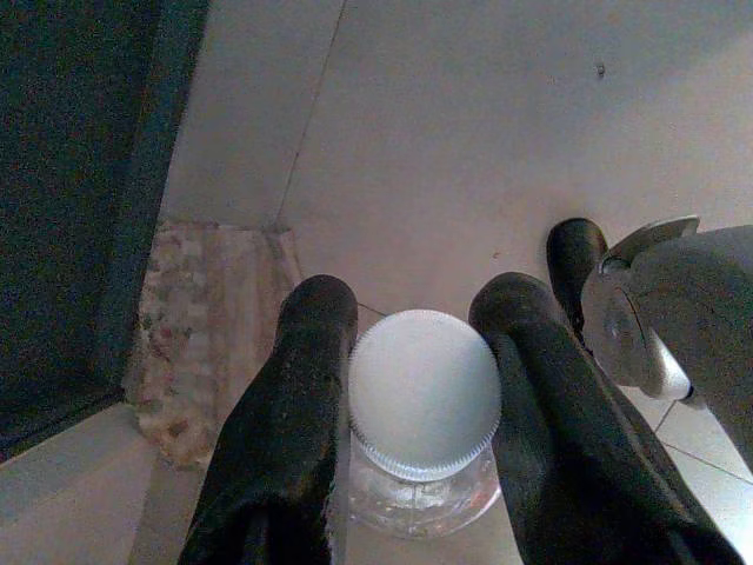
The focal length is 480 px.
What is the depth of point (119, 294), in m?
0.620
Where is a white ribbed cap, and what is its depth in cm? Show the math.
Pixel: (424, 390)
Edge pixels: (420, 309), (429, 481)
Span in the image = √((429 − 420)² + (481 − 309)²) = 172 px
Real span ≈ 2.8 cm
Distance = focal length × real span ÷ span in the image = 480 × 2.8 ÷ 172 = 7.8 cm
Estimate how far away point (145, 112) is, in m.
0.591
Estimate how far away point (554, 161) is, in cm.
57.3
